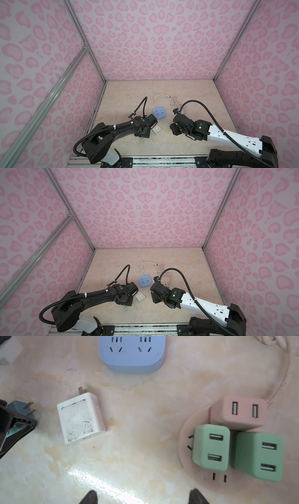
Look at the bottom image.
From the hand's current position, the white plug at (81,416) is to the left.
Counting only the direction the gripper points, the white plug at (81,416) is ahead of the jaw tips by 4.8 inches.
